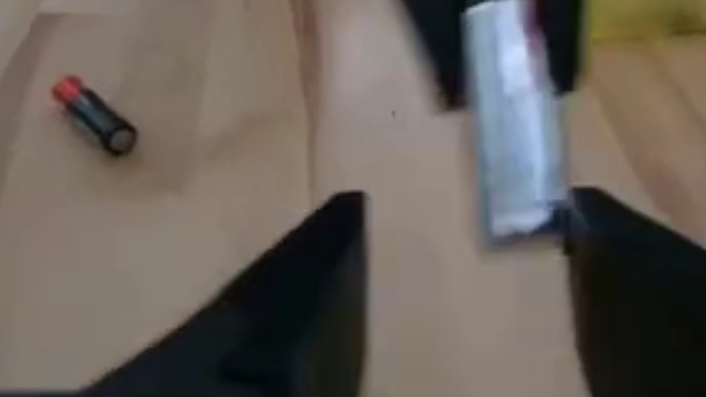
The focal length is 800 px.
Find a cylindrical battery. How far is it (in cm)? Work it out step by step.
Location: (524, 191)
Edges: (468, 92), (552, 82)
Apparent size = √((552 − 468)² + (92 − 82)²) = 85 px
Actual size ≈ 1.2 cm
Distance = focal length × actual size ÷ apparent size = 800 × 1.2 ÷ 85 = 11.3 cm
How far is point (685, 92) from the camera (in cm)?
39.3
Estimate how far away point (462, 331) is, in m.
0.257
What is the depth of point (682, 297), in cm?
7.3
